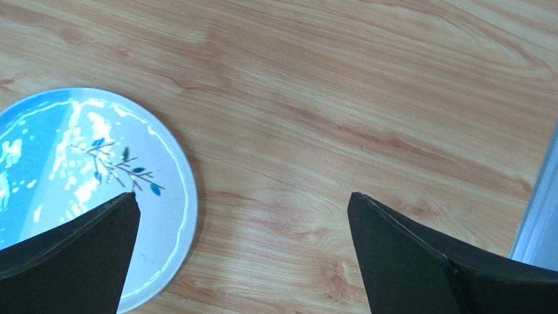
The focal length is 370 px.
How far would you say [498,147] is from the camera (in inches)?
14.57

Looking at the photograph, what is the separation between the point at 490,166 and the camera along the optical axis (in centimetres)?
37.1

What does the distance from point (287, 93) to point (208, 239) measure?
0.154 meters

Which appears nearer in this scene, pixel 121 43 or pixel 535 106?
pixel 121 43

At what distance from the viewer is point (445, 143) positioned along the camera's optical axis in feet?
1.189

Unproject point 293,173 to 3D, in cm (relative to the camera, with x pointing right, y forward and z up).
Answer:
(1.3, 34.4, -1.5)

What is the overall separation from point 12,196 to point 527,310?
14.56 inches

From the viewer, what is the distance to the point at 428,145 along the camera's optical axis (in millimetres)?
360

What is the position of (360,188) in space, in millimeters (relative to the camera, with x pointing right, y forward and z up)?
(76, 354, -30)

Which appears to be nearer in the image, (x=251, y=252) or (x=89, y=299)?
(x=89, y=299)

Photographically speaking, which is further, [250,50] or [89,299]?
[250,50]

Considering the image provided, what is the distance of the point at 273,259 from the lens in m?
0.348

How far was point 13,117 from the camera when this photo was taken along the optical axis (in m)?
0.297

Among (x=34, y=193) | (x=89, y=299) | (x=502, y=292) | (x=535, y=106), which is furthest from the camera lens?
(x=535, y=106)

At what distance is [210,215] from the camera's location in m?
0.337

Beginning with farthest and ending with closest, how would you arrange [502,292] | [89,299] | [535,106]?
1. [535,106]
2. [89,299]
3. [502,292]

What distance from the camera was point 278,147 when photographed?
0.341m

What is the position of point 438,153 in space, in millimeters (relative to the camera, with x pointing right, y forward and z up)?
(151, 362, 4)

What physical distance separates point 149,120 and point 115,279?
0.220 m

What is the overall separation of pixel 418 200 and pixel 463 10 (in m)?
0.183

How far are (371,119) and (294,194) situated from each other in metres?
0.101

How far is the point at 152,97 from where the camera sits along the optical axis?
321 millimetres

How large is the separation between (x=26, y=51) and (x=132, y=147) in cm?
12.8
